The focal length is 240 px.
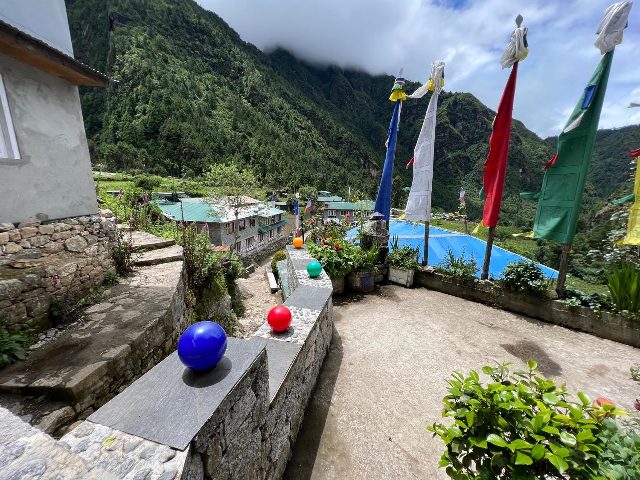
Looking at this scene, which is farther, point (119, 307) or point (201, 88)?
point (201, 88)

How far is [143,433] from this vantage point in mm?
1147

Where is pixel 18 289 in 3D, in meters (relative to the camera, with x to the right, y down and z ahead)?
(-3.07, 0.50, 2.49)

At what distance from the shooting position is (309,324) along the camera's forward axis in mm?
3219

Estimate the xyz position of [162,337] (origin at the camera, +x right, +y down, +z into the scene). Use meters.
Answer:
(-1.99, 1.24, 3.09)

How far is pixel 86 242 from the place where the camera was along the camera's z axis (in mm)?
3480

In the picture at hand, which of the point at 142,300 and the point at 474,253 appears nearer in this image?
the point at 142,300

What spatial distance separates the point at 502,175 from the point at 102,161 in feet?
203

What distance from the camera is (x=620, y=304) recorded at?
4.58 metres

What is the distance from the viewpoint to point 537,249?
2025 cm

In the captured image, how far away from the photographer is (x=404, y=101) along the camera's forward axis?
24.0 ft

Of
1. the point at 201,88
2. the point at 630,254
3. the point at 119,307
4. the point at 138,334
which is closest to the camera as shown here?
the point at 138,334

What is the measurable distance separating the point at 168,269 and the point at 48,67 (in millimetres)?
3022

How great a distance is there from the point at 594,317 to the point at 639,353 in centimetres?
73

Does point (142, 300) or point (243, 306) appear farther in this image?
point (243, 306)

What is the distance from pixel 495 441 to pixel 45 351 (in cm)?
376

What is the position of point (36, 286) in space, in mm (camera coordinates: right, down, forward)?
(-3129, 514, 2699)

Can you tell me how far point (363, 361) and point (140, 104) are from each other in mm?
81909

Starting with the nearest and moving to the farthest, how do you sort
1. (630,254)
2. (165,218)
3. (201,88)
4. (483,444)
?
1. (483,444)
2. (630,254)
3. (165,218)
4. (201,88)

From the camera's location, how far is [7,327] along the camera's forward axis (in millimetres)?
2404

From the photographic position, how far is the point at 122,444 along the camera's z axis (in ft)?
3.61

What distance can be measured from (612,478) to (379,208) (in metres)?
6.87

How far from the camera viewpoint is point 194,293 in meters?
5.21
